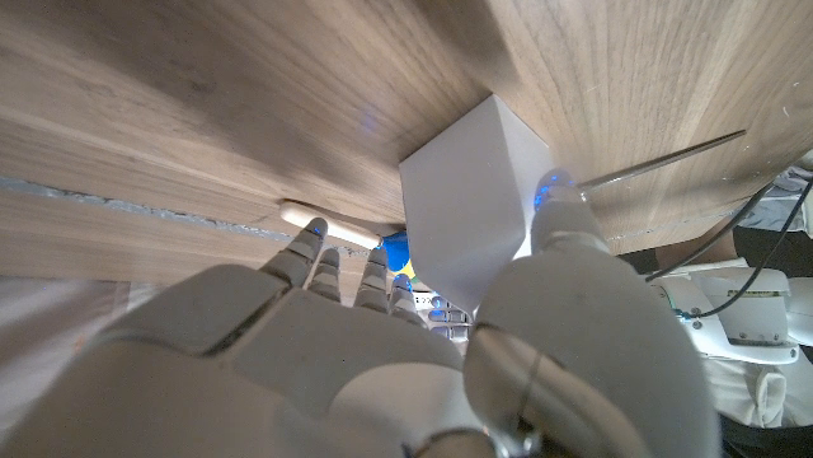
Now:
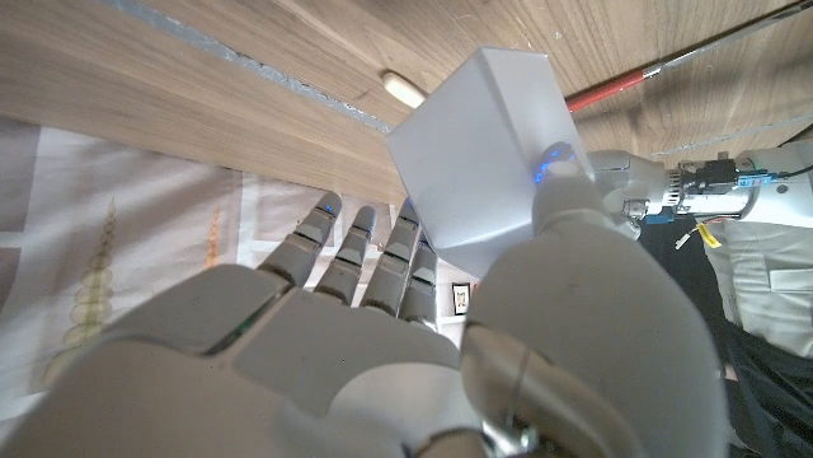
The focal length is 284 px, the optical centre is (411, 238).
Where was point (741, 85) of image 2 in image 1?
[657, 199]
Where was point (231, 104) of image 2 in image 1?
[83, 233]
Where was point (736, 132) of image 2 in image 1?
[658, 227]
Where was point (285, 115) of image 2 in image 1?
[165, 237]
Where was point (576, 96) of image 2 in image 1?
hidden
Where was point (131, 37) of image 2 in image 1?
out of view
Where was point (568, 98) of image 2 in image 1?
hidden
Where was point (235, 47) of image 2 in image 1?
[59, 186]
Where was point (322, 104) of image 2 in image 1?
[211, 228]
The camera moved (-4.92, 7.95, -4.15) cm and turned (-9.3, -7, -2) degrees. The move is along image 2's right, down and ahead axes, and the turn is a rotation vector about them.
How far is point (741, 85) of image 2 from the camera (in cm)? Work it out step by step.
Match in image 1: (657, 199)
Lens distortion: small, but non-square pixels can throw off triangulation
Depth: about 32.8 cm
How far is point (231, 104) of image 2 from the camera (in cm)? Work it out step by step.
Match in image 1: (83, 233)
Lens distortion: small, but non-square pixels can throw off triangulation
Depth: about 30.7 cm
